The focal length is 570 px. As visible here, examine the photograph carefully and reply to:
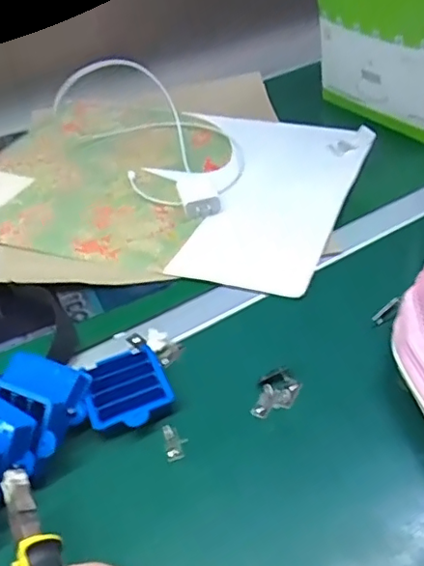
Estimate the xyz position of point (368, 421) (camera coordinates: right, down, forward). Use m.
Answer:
(0.119, 0.105, 0.417)

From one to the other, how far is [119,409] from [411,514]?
0.23 m

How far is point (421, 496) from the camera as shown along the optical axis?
365 millimetres

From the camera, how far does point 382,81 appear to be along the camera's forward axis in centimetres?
71.8

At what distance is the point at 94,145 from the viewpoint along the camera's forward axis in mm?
803

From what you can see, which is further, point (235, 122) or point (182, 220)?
point (235, 122)

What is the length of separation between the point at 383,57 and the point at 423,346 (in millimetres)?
432

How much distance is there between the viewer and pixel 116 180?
728mm

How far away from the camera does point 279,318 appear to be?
1.711 feet

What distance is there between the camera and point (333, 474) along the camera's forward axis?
39.0 centimetres

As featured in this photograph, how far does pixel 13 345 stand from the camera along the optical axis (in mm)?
527

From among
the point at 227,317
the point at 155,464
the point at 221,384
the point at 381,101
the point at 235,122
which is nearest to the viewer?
the point at 155,464

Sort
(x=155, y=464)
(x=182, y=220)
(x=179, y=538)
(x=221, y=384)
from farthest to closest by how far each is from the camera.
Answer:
(x=182, y=220) → (x=221, y=384) → (x=155, y=464) → (x=179, y=538)

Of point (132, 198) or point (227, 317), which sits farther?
point (132, 198)

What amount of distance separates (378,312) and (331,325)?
42 millimetres

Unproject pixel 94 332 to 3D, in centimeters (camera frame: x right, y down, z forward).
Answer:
(-10.8, 4.7, 53.1)

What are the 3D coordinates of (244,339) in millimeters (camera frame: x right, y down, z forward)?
(30, 51, 503)

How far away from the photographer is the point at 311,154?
740mm

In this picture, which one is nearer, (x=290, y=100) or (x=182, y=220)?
(x=182, y=220)

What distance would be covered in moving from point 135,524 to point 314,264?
0.31 meters

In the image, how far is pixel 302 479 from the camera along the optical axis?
390 mm

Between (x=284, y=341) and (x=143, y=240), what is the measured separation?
208mm

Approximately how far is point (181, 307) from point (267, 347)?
0.311 feet
